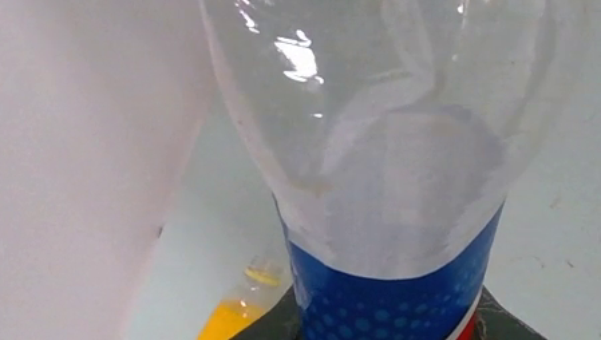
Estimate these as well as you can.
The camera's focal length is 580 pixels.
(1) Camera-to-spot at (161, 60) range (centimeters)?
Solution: 67.2 cm
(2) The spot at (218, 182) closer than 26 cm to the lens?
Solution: no
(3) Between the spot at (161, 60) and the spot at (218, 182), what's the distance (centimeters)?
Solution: 15.3 cm
